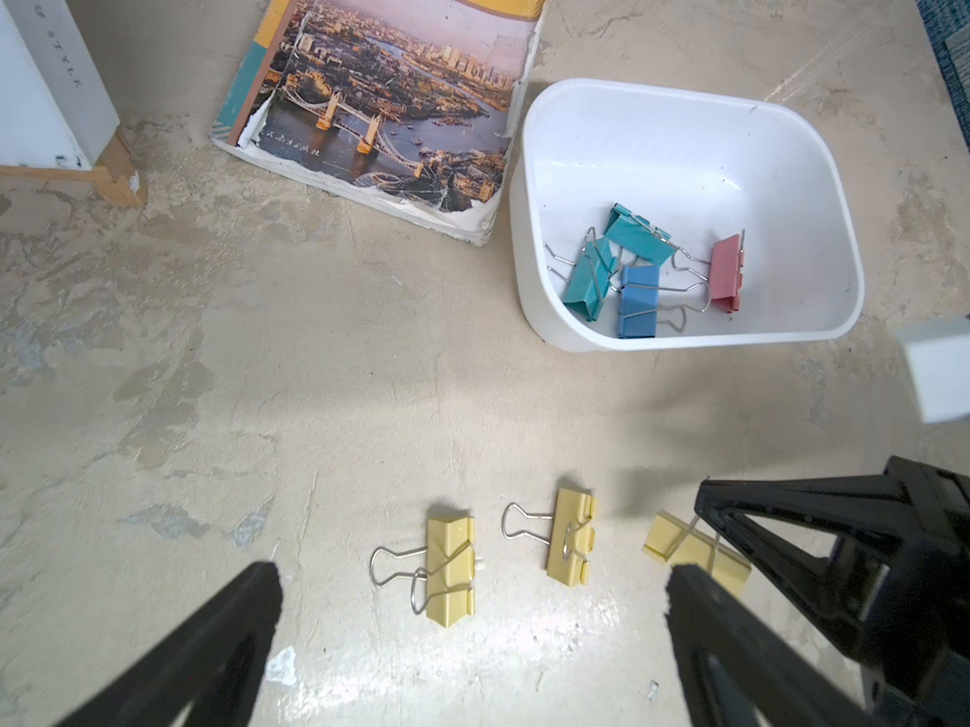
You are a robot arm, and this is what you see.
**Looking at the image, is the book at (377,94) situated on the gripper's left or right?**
left

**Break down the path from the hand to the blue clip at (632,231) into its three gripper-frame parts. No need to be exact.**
right by 114 millimetres, then up by 29 millimetres, then forward by 241 millimetres

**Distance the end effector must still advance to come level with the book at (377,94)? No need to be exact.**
251 millimetres

